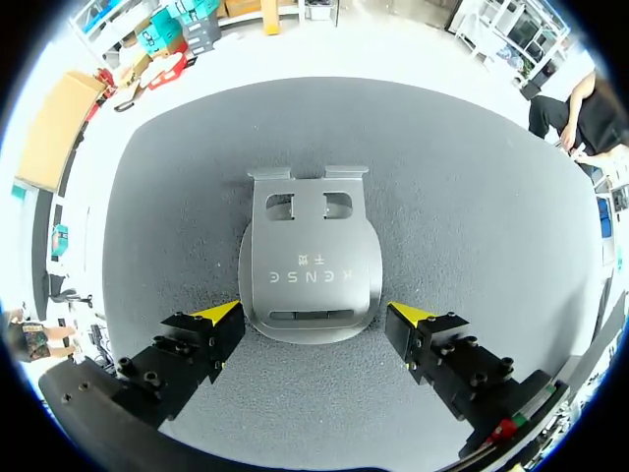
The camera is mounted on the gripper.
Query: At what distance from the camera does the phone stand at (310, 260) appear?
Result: 9.9 cm
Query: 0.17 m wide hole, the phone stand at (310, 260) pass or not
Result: yes
